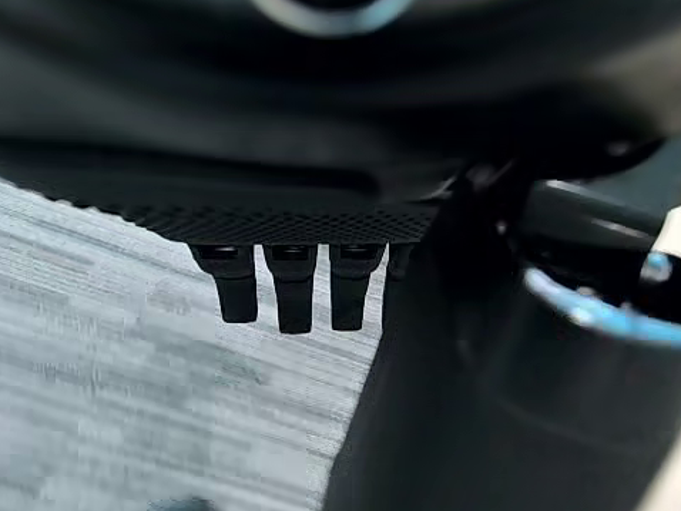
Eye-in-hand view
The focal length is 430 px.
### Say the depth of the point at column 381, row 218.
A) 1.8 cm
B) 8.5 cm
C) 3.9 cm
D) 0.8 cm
B

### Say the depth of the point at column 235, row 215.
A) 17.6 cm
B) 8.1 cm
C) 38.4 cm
B

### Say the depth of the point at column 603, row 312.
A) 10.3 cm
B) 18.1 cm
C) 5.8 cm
C

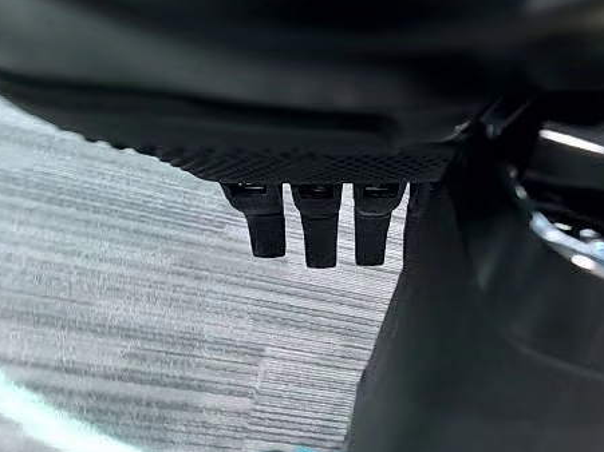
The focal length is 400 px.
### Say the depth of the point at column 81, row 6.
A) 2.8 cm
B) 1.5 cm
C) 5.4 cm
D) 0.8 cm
C

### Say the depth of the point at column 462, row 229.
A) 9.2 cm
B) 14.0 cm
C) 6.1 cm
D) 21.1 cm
C

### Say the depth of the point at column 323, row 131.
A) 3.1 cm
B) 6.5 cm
B

